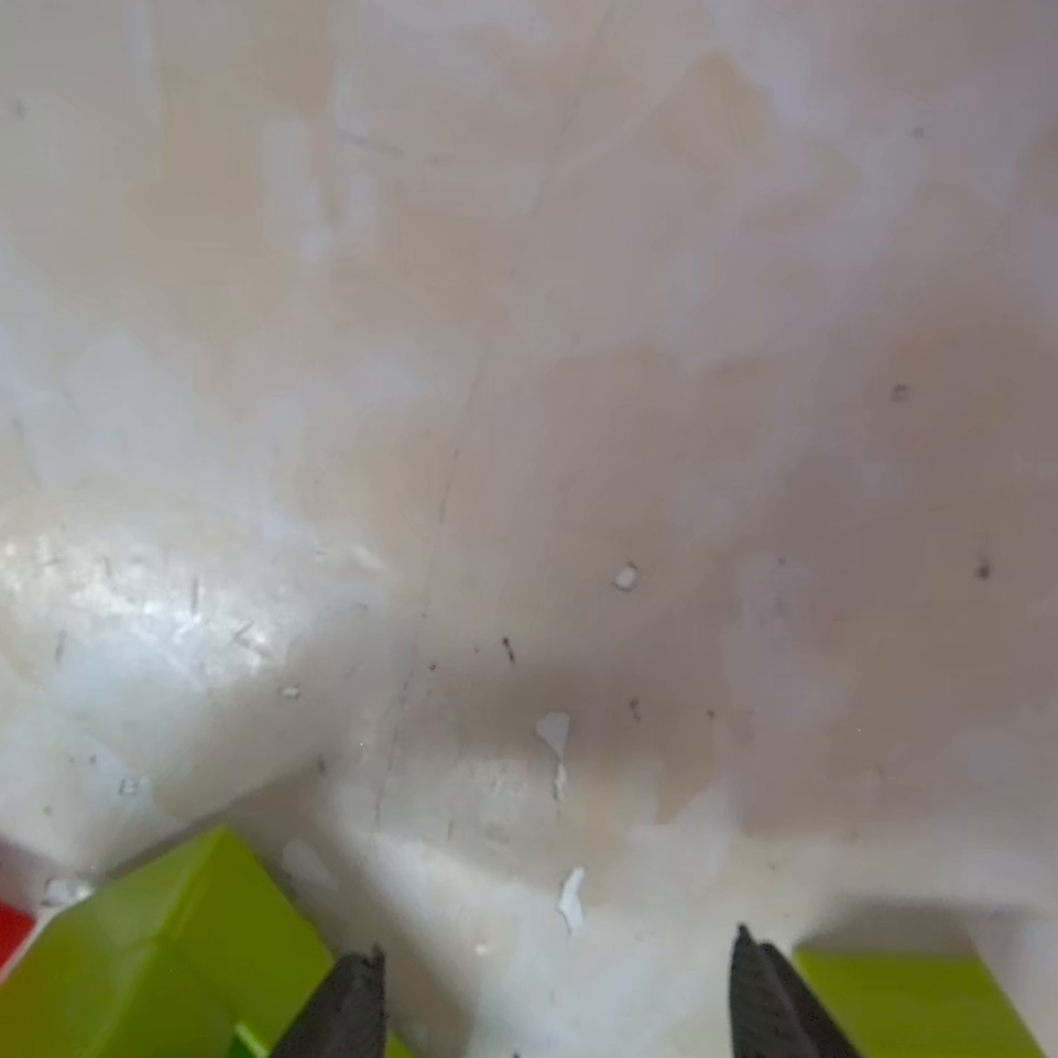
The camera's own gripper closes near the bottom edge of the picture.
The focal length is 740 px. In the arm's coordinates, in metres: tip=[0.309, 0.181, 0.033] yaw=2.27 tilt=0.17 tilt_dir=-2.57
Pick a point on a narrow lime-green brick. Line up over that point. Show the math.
Narrow lime-green brick: at (165, 982)
Spot straight below the gripper: (557, 878)
Offset right in the image ≈ -0.047 m
Offset up in the image ≈ 0.007 m (measured parallel to the ground, though from here the point appears below the landing spot)
Image right, in the arm's axes = (cos(yaw), sin(yaw)) = (cos(2.27), sin(2.27)) = (-0.644, 0.765)
Image up, in the arm's axes = (-sin(yaw), cos(yaw)) = (-0.765, -0.644)
Move = offset right × image right + offset up × image up = -0.047 × (-0.644, 0.765) + 0.007 × (-0.765, -0.644) = (0.025, -0.040) m
Goal = tip + move = (0.309, 0.181) + (0.025, -0.040) = (0.334, 0.141) m
Distance to move = √(0.025² + (-0.040)²) = 0.047 m
Already lined up (within 0.02 m)? 0.047 ≥ 0.02, so no
